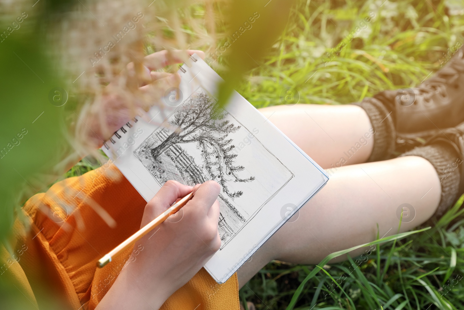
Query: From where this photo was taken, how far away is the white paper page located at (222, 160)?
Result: about 50.6 centimeters
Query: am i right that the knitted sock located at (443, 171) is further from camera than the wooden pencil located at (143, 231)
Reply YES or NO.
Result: YES
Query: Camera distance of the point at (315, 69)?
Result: about 87.2 centimeters
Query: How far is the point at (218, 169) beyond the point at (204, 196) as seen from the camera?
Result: about 7.5 centimeters
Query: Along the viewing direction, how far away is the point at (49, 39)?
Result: about 15.1 centimeters
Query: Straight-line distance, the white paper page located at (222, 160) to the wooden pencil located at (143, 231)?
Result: about 15.7 centimeters
